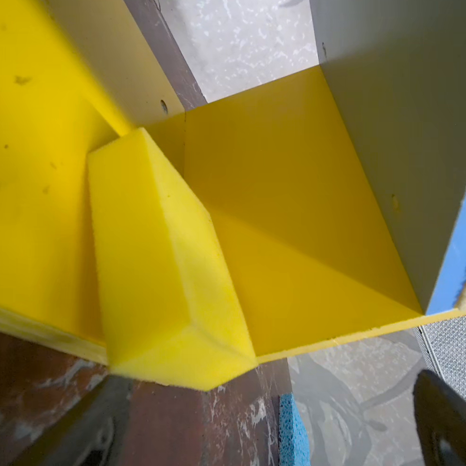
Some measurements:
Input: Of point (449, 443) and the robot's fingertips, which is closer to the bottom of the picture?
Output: point (449, 443)
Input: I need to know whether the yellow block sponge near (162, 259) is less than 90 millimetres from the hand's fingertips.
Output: yes
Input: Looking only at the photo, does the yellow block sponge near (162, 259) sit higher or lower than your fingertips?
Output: higher
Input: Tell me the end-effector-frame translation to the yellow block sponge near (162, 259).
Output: left: 34 millimetres / up: 28 millimetres / forward: 24 millimetres
